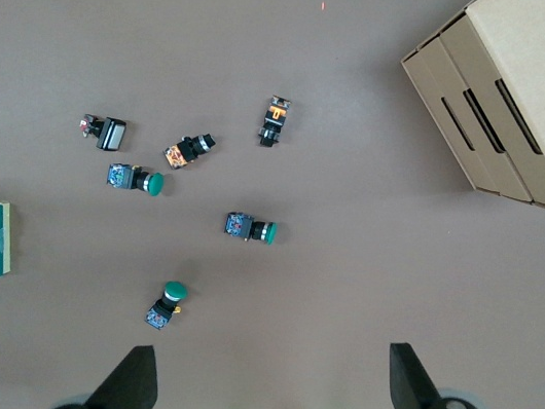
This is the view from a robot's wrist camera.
> What side-to-side motion aligns the claw with the cardboard box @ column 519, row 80, in m?
right 0.227
> How much more forward travel do the fingers need to be level with the cardboard box, in m? Number only.
0.236
> Operator here: in the gripper camera, should I jog up or down to aim at the cardboard box?
up
